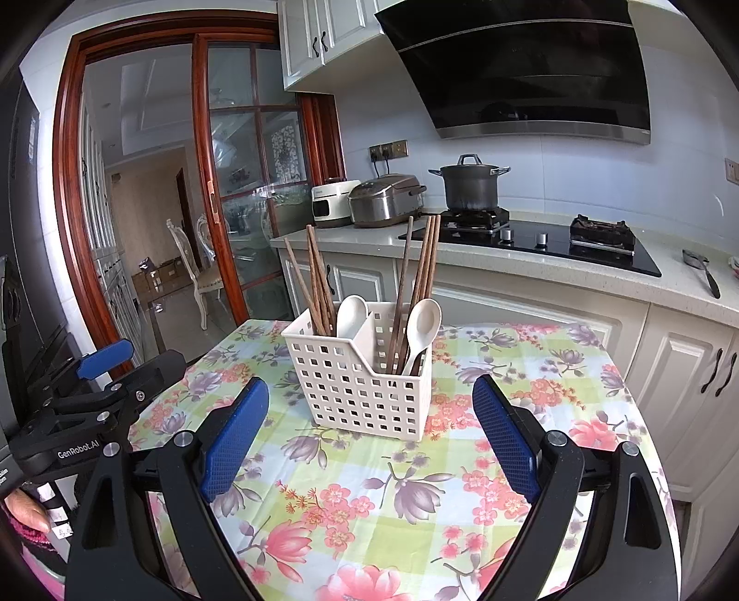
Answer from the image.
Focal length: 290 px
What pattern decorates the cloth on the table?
Flowers over pale green and white checks
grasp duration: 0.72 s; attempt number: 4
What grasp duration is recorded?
The recorded grasp duration is 0.72 s.
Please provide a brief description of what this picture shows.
The picture shows a kitchen in which a gripper with two blue-padded fingers faces a utensil holder containing chopsticks and spoons on a covered table, with a stove and cabinets behind.
I'd like the distance from the camera to the cream perforated utensil holder at (360, 389). (in inches) A rough figure will do.
roughly 12 in
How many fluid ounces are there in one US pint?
16 US fluid ounces
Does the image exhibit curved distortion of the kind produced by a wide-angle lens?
Yes, the scene appears visibly curved, particularly towards its edges.
